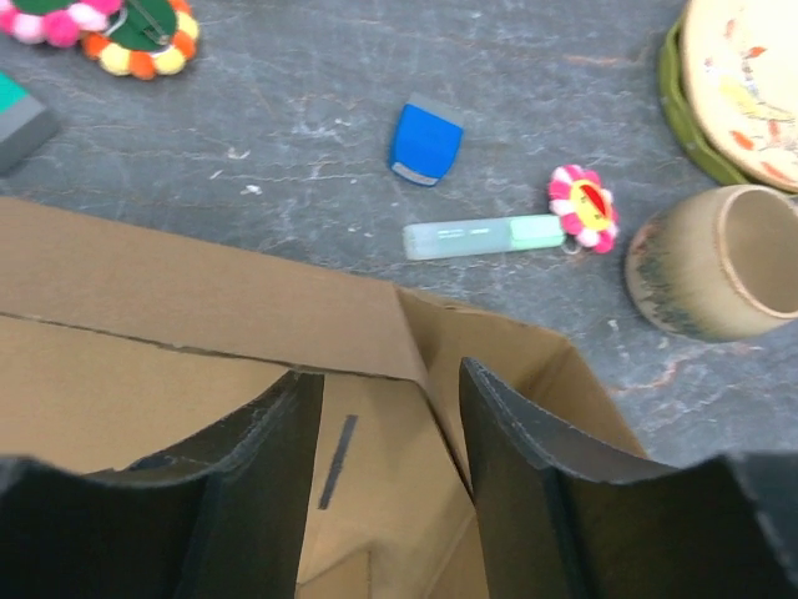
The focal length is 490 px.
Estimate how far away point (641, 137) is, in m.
0.40
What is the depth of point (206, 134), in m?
0.29
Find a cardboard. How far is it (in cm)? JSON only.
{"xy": [140, 333], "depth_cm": 9.8}
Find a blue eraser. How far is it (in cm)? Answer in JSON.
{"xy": [428, 136], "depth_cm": 31.4}
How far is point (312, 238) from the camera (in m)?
0.30
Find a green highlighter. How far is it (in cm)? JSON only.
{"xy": [536, 231], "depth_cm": 33.0}
